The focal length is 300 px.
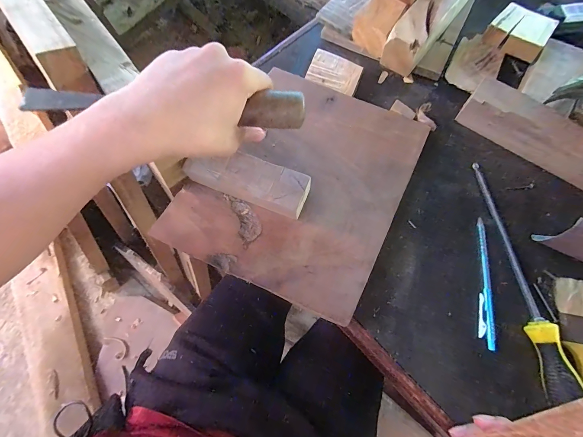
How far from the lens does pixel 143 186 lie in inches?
23.03

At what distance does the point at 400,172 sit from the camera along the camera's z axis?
0.336m

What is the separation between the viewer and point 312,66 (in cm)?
39.6

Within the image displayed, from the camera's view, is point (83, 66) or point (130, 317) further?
point (130, 317)

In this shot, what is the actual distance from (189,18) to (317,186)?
4.882 ft

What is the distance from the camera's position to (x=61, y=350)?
0.928 metres

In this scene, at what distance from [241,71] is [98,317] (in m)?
1.062

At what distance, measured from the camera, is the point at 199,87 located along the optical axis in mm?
208

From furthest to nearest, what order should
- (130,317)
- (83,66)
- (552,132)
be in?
(130,317) > (552,132) > (83,66)

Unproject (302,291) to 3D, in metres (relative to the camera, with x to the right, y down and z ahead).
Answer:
(0.012, 0.075, 0.301)

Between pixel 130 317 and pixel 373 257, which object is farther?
pixel 130 317

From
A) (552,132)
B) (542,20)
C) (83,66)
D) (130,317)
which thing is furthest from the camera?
(130,317)

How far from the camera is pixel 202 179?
31.2 centimetres

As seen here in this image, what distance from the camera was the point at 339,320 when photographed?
290 mm

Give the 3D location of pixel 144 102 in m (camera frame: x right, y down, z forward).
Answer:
(-0.096, -0.077, 0.198)

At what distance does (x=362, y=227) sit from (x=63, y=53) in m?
0.328

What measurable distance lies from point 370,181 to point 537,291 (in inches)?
8.52

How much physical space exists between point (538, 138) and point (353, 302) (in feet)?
0.916

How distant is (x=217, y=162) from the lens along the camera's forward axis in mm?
313

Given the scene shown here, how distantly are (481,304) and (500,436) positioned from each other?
0.131 metres

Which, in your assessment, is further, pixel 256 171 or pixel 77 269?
pixel 77 269

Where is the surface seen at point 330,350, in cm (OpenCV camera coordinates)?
(7.2, 24.3, 53.8)

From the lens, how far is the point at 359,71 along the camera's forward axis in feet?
1.268
